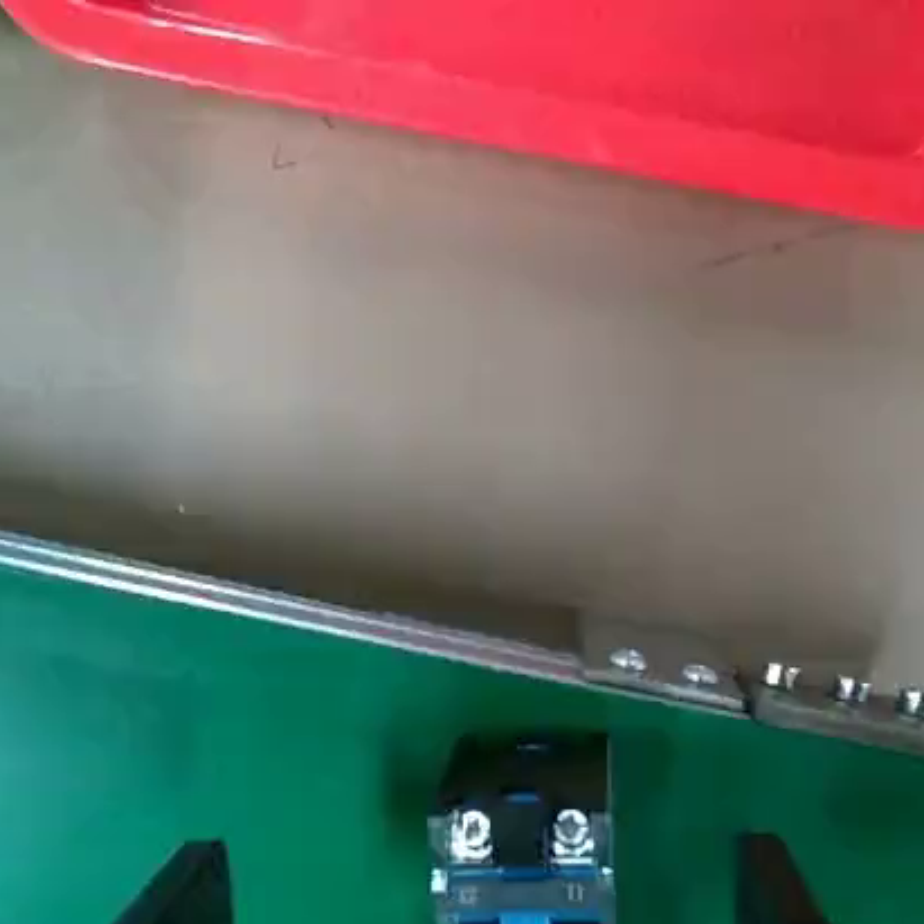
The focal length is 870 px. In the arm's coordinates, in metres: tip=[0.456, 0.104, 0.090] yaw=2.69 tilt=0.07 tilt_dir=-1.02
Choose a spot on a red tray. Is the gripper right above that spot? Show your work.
Red tray: pixel (918, 113)
Where the gripper would land: (490, 848)
Offset right in the picture ≈ 0.102 m
Offset up in the picture ≈ 0.157 m
Picture right, in the arm's axes = (cos(yaw), sin(yaw)) = (cos(2.69), sin(2.69)) = (-0.900, 0.436)
Picture up, in the arm's axes = (-sin(yaw), cos(yaw)) = (-0.436, -0.900)
Move = offset right × picture right + offset up × picture up = 0.102 × (-0.900, 0.436) + 0.157 × (-0.436, -0.900) = (-0.160, -0.097) m
Goal = tip + move = (0.456, 0.104) + (-0.160, -0.097) = (0.296, 0.007) m
Distance to move = √((-0.160)² + (-0.097)²) = 0.187 m
Lined up (within 0.02 m)? 0.187 ≥ 0.02, so no
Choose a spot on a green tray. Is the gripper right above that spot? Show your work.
Green tray: pixel (43, 713)
Where the gripper would land: (490, 848)
Offset right in the picture ≈ -0.096 m
Offset up in the picture ≈ 0.018 m
Picture right, in the arm's axes = (cos(yaw), sin(yaw)) = (cos(2.69), sin(2.69)) = (-0.900, 0.436)
Picture up, in the arm's axes = (-sin(yaw), cos(yaw)) = (-0.436, -0.900)
Move = offset right × picture right + offset up × picture up = -0.096 × (-0.900, 0.436) + 0.018 × (-0.436, -0.900) = (0.079, -0.058) m
Goal = tip + move = (0.456, 0.104) + (0.079, -0.058) = (0.535, 0.046) m
Distance to move = √(0.079² + (-0.058)²) = 0.098 m
Lined up (within 0.02 m)? 0.098 ≥ 0.02, so no
